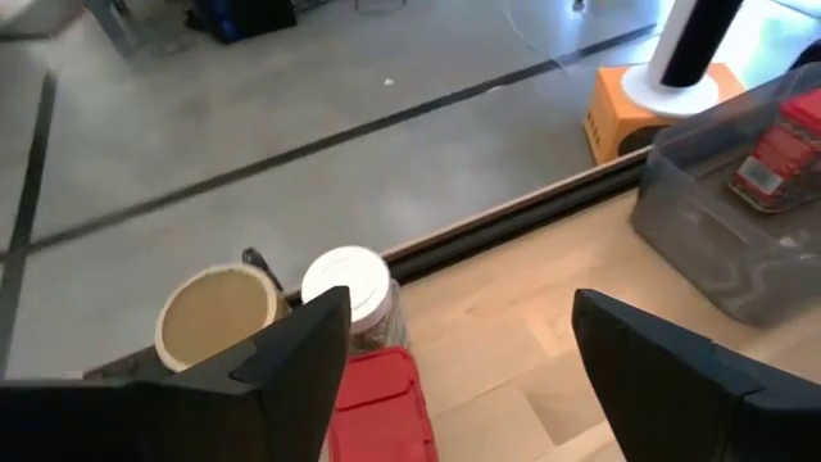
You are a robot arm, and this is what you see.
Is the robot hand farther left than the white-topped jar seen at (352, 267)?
nope
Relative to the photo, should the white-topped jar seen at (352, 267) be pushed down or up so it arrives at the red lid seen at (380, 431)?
down
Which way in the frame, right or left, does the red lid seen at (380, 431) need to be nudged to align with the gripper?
right
